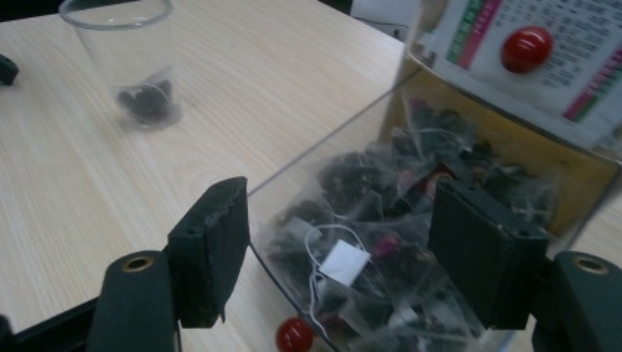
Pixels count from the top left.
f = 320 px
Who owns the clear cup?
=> The photo can't show who owns the cup.
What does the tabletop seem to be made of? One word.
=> Wood
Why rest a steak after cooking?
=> Resting a steak helps it keep more of its juices when it is cut.
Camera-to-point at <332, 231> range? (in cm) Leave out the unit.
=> 17.6
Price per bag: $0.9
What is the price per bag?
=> $0.9 per bag
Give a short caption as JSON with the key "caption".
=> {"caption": "A gripper over a clear box of small bags, with a cup on the table"}
